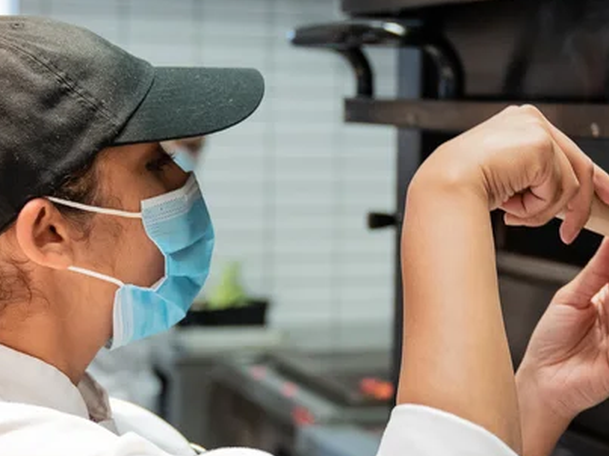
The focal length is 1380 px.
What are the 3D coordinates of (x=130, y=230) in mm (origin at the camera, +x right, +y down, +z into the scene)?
(-140, 2, 1177)

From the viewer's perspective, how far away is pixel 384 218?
172 centimetres

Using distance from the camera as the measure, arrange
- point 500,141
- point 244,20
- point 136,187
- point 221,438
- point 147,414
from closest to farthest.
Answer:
point 500,141, point 136,187, point 147,414, point 221,438, point 244,20

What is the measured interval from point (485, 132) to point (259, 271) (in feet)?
13.5

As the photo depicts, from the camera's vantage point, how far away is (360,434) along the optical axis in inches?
114

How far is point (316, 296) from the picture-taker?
5137 millimetres

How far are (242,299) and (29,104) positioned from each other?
3.36 metres

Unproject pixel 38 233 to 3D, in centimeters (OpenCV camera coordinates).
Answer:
(-20, 0, 113)

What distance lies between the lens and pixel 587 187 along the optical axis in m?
1.01

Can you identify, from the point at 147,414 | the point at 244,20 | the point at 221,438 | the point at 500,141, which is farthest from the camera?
the point at 244,20

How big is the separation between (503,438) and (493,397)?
0.03m

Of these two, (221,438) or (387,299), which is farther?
(387,299)

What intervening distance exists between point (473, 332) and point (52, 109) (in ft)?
1.22

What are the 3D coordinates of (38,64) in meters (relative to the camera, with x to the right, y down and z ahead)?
(-0.20, -0.12, 1.09)

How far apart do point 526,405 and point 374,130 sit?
12.8 feet

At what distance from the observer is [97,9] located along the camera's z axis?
191 inches

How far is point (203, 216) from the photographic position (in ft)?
4.07

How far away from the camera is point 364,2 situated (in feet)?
5.53

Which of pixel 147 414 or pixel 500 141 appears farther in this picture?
pixel 147 414

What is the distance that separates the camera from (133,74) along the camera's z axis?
1140 millimetres

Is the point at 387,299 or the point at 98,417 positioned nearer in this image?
the point at 98,417

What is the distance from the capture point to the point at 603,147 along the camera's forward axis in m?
1.52

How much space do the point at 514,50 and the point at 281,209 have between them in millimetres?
3553
